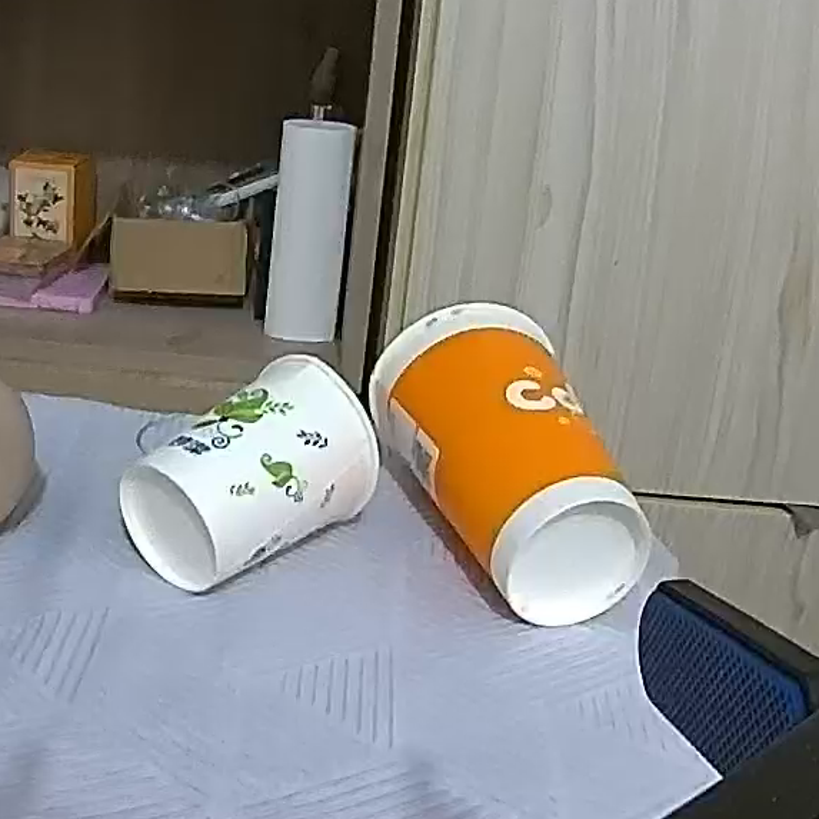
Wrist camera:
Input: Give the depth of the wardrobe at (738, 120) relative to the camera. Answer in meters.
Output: 0.67m.
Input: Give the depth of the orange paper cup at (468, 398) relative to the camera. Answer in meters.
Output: 0.42m.
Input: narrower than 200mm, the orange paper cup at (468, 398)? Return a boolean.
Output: True
